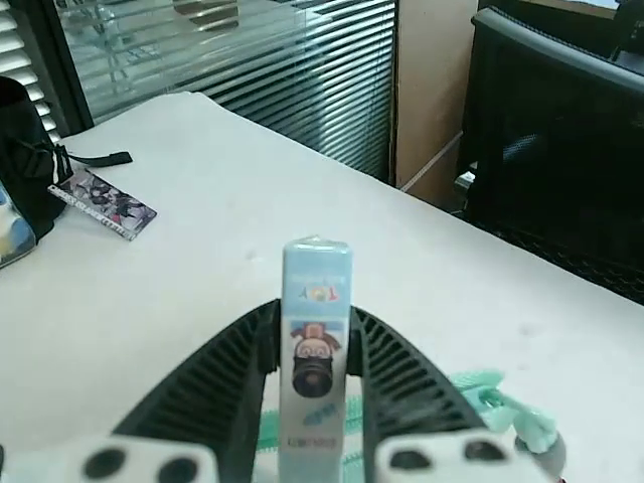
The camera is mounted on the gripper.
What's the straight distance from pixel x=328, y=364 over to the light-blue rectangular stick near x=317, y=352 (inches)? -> About 0.2 inches.
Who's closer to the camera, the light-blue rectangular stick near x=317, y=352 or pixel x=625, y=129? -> The light-blue rectangular stick near x=317, y=352.
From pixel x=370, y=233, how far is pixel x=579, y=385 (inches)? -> About 9.7 inches.
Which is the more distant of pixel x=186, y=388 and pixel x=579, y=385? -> Pixel x=579, y=385.
